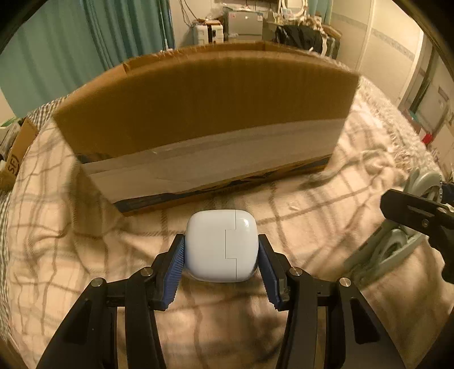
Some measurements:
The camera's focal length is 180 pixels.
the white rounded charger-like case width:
47 millimeters
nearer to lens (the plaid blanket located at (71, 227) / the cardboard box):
the cardboard box
